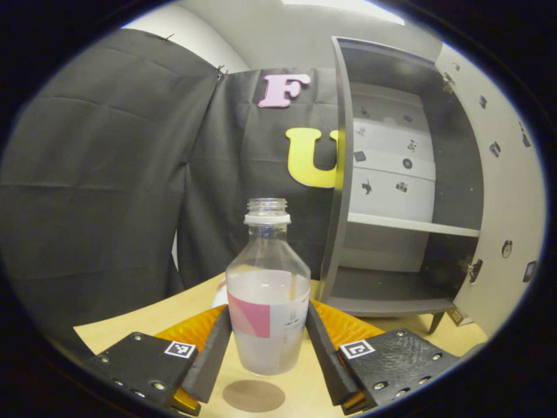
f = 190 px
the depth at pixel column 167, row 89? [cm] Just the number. 62.8
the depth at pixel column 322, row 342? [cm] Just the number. 7.4
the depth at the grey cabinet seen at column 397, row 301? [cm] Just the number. 31.0
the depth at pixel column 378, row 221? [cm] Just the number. 29.5
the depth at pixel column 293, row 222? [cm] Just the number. 77.7
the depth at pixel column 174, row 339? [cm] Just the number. 6.7
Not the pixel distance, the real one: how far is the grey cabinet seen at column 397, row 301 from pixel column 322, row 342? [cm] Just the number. 37.8
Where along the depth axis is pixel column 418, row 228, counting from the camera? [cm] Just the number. 27.6
